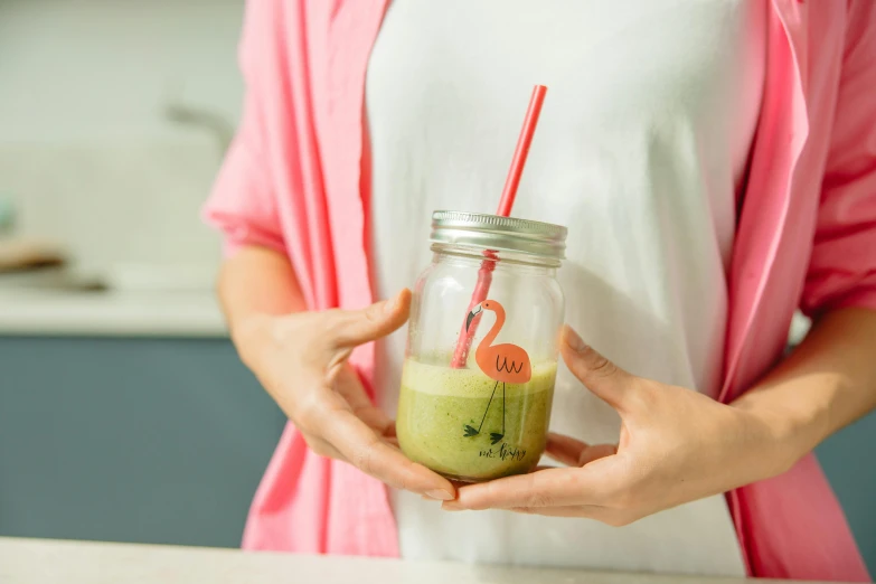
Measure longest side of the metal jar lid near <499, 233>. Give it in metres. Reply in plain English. In the real world, the longest dimension of the metal jar lid near <499, 233> is about 0.068 metres.
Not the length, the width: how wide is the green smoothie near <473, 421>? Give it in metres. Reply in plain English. Edge to edge, the green smoothie near <473, 421> spans 0.077 metres.
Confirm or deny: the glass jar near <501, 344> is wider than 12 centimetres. No.
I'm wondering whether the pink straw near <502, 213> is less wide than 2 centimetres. Yes.
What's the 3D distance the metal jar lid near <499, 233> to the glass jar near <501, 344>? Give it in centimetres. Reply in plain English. The actual distance between the metal jar lid near <499, 233> and the glass jar near <501, 344> is close to 5.6 centimetres.
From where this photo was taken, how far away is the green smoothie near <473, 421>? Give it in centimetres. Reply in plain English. Along the camera's viewing axis, the green smoothie near <473, 421> is 48.5 centimetres out.
